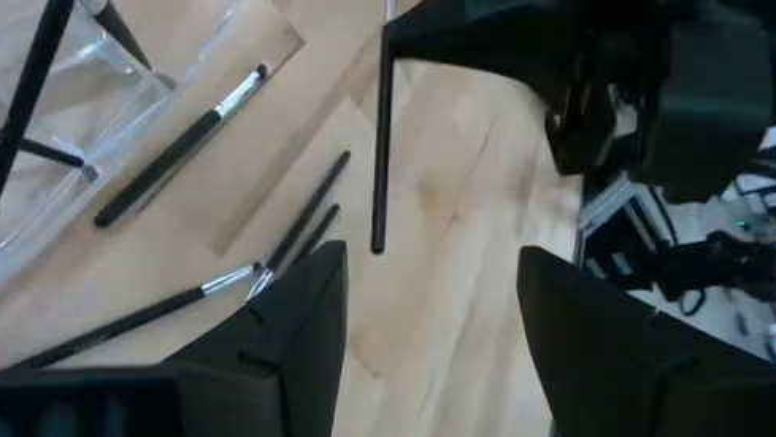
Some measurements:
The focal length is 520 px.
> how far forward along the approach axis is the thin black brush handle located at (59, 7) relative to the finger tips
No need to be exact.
0.06 m
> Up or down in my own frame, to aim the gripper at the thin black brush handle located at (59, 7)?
up
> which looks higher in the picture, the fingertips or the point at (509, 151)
the point at (509, 151)
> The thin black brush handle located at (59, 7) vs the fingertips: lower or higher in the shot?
higher
